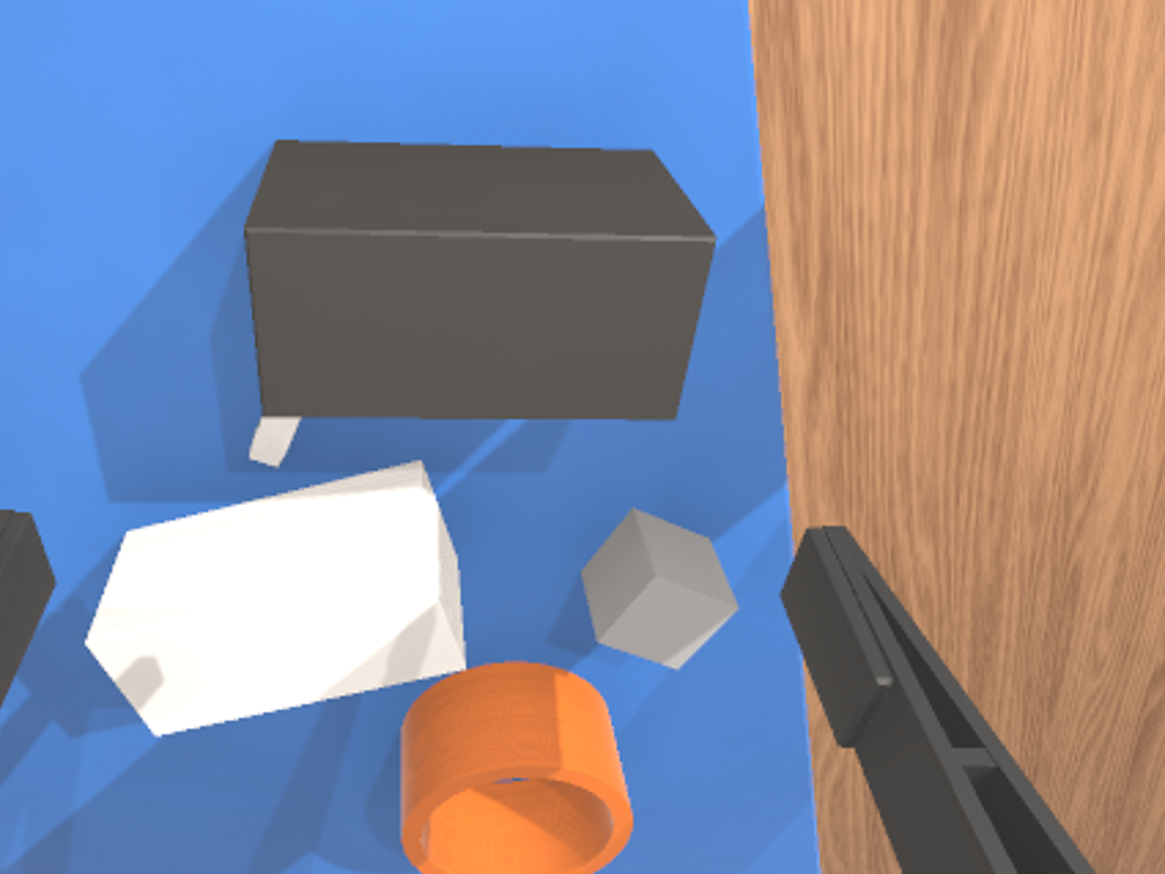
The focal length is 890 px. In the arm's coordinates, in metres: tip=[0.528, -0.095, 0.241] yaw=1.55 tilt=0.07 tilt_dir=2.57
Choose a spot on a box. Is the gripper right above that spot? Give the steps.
Box: at (472, 283)
Where the gripper would land: (410, 136)
Offset right in the image ≈ 0.013 m
Offset up in the image ≈ -0.013 m
Image right, in the arm's axes = (cos(yaw), sin(yaw)) = (cos(1.55), sin(1.55)) = (0.021, 1.000)
Image up, in the arm's axes = (-sin(yaw), cos(yaw)) = (-1.000, 0.021)
Move = offset right × image right + offset up × image up = 0.013 × (0.021, 1.000) + (-0.013) × (-1.000, 0.021) = (0.013, 0.013) m
Target = tip + move = (0.528, -0.095) + (0.013, 0.013) = (0.541, -0.082) m
Distance to move = √(0.013² + 0.013²) = 0.018 m
Lined up (within 0.02 m)? 0.018 < 0.02, so yes
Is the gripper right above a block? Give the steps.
Block: at (283, 601)
Where the gripper would land: (410, 136)
Offset right in the image ≈ -0.037 m
Offset up in the image ≈ -0.121 m
Image right, in the arm's axes = (cos(yaw), sin(yaw)) = (cos(1.55), sin(1.55)) = (0.021, 1.000)
Image up, in the arm's axes = (-sin(yaw), cos(yaw)) = (-1.000, 0.021)
Move = offset right × image right + offset up × image up = -0.037 × (0.021, 1.000) + (-0.121) × (-1.000, 0.021) = (0.120, -0.040) m
Target = tip + move = (0.528, -0.095) + (0.120, -0.040) = (0.648, -0.135) m
Distance to move = √(0.120² + (-0.040)²) = 0.126 m
Lined up (within 0.02 m)? 0.126 ≥ 0.02, so no
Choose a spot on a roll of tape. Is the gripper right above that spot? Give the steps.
Roll of tape: at (513, 815)
Where the gripper would land: (410, 136)
Offset right in the image ≈ 0.048 m
Offset up in the image ≈ -0.294 m
Image right, in the arm's axes = (cos(yaw), sin(yaw)) = (cos(1.55), sin(1.55)) = (0.021, 1.000)
Image up, in the arm's axes = (-sin(yaw), cos(yaw)) = (-1.000, 0.021)
Move = offset right × image right + offset up × image up = 0.048 × (0.021, 1.000) + (-0.294) × (-1.000, 0.021) = (0.295, 0.042) m
Target = tip + move = (0.528, -0.095) + (0.295, 0.042) = (0.823, -0.053) m
Distance to move = √(0.295² + 0.042²) = 0.298 m
Lined up (within 0.02 m)? 0.298 ≥ 0.02, so no
